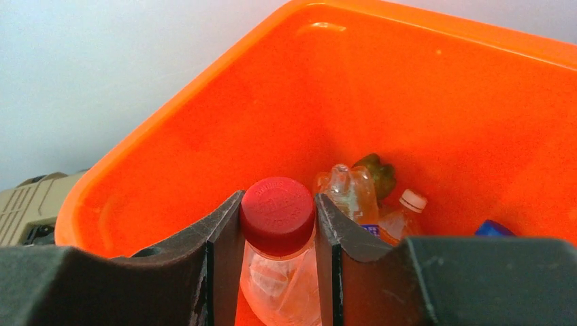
Which is closer to the camera if you compare the spot at pixel (529, 23) and the spot at pixel (141, 245)?
The spot at pixel (141, 245) is in front.
Of the spot at pixel (26, 70) and the spot at pixel (183, 202), which sits deeper in the scene?
The spot at pixel (26, 70) is more distant.
How much distance separates the camera from the spot at pixel (267, 141), in inches?
Somewhere near 13.1 in.
Is the spot at pixel (228, 100) more than 7 in from where the picture was taken? (yes/no)
Yes.
Tell me how far it is between the spot at pixel (529, 23) and the spot at pixel (228, 100). [inches]
15.2 in
How far is the spot at pixel (168, 186) from me, looking through this camera, in inches?
Approximately 10.6 in.
How far are the spot at pixel (267, 141) and the spot at pixel (141, 245) from each other, in inches?
Roughly 6.3 in in a straight line.
